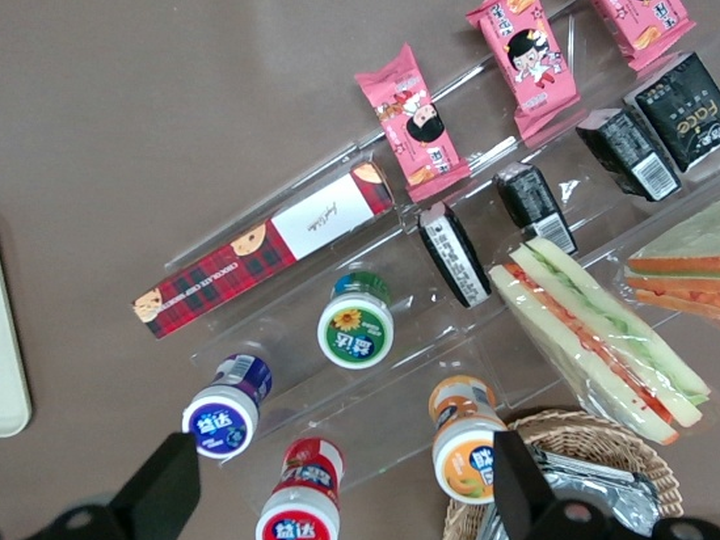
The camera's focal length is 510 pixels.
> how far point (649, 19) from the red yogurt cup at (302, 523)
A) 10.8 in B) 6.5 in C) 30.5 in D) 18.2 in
D
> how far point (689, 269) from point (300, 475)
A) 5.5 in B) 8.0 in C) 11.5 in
C
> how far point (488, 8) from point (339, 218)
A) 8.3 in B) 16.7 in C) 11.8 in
A
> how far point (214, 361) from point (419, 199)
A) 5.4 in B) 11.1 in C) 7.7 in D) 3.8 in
B
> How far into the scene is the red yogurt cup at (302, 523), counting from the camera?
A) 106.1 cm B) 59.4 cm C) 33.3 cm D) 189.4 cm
C
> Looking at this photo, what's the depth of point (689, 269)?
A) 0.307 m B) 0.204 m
A
